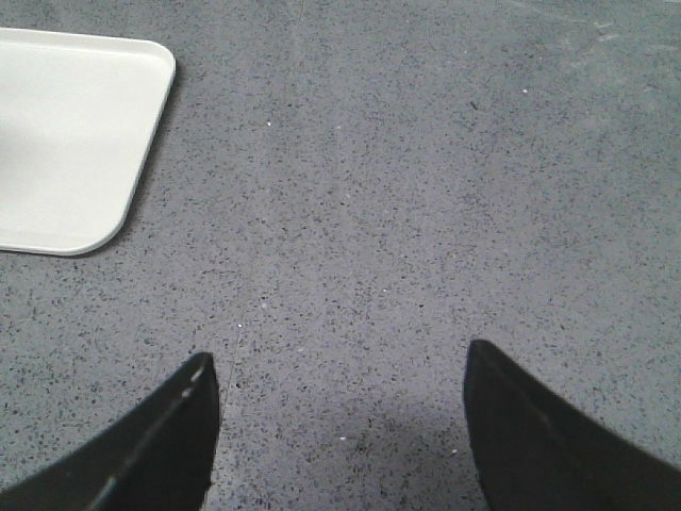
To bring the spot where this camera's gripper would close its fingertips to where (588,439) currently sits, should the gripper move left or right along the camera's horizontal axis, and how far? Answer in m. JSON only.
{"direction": "right", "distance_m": 0.033}

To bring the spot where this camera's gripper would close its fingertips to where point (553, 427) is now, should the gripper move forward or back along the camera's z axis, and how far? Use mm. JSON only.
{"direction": "back", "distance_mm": 38}

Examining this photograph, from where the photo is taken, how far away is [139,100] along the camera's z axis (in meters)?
0.448

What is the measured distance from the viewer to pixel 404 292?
0.365 meters

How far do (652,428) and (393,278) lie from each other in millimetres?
183

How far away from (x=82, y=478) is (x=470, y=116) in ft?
1.451

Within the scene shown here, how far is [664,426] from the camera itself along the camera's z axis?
0.325m

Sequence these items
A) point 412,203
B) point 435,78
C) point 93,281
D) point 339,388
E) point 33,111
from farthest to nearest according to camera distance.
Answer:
point 435,78 > point 33,111 > point 412,203 > point 93,281 > point 339,388

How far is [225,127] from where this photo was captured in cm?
44.0

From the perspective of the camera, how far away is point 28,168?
404 mm

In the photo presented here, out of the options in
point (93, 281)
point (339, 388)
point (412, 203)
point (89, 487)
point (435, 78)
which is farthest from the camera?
point (435, 78)

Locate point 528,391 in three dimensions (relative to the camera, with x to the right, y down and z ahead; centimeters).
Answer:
(3.3, 2.5, 9.0)

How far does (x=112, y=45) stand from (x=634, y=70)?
487 millimetres

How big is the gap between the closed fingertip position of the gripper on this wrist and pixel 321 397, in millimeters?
217

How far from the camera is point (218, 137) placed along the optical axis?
43.3 cm

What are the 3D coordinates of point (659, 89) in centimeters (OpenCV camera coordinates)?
(29.9, -14.2, 49.1)

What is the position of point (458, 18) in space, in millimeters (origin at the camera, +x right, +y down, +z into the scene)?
(123, -228, 535)

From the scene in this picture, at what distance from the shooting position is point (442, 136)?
0.446 meters

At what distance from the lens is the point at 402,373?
1.097 feet

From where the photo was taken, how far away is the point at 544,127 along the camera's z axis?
18.02 inches

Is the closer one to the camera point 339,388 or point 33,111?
point 339,388

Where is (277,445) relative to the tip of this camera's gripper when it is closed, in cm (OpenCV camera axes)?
(-3.8, 8.6, 19.1)

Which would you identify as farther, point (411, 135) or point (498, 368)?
point (411, 135)

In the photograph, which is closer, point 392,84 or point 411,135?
point 411,135

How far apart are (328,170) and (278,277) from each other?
10.4 cm

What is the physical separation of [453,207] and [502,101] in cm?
13.2

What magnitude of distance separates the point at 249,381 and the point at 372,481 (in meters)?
0.094
